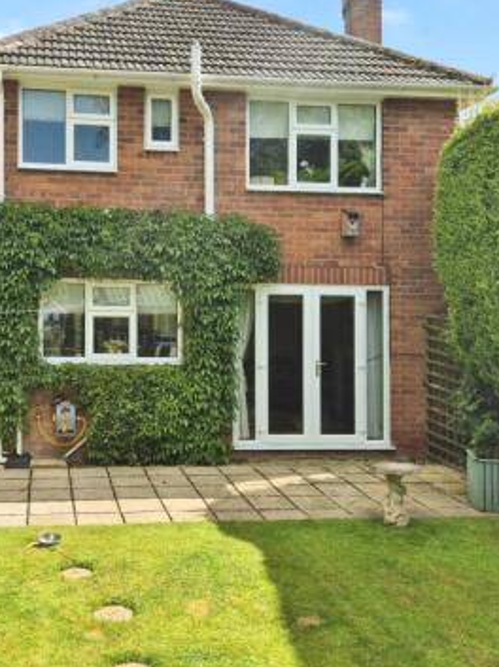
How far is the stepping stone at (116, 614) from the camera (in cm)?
494.5
